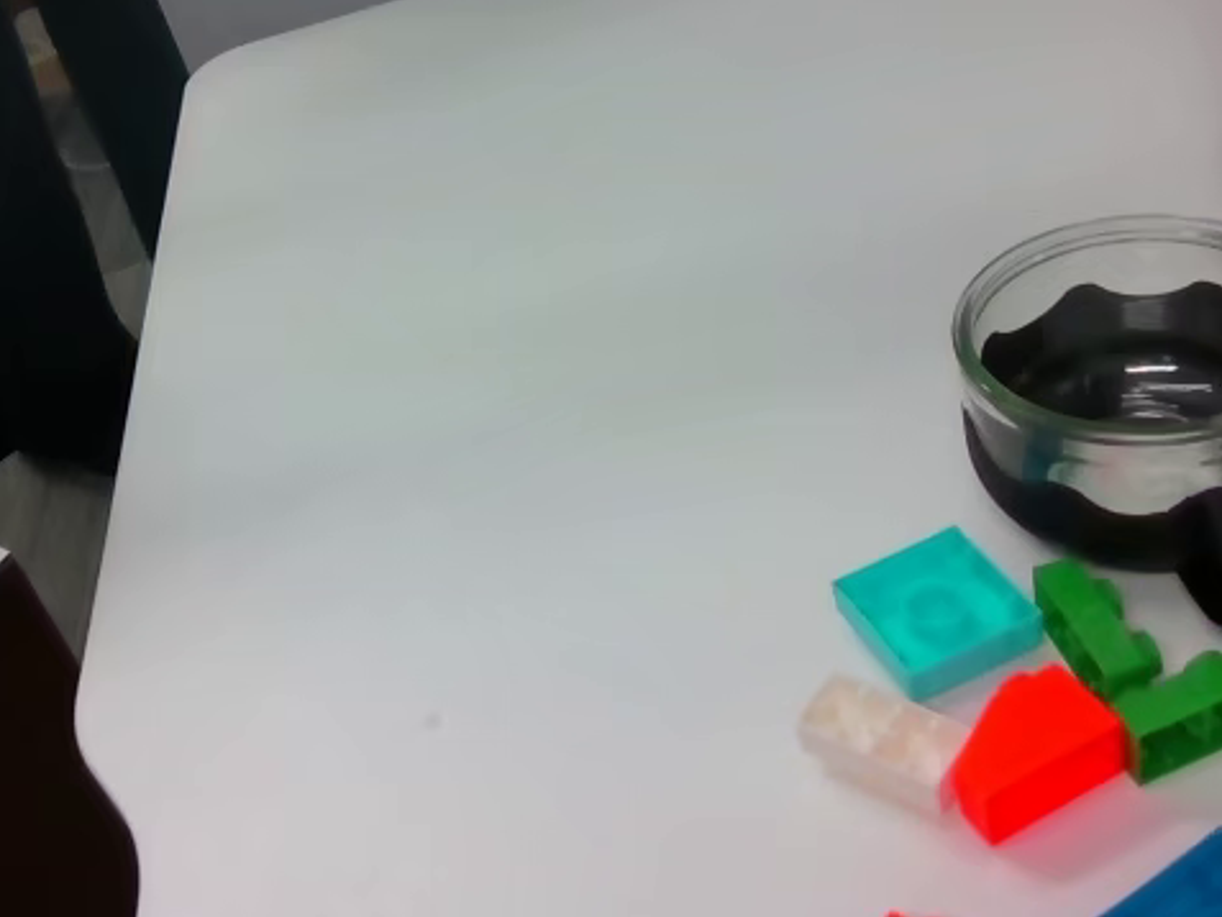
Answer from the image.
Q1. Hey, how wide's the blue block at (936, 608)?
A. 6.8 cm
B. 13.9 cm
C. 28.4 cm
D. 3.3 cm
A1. D

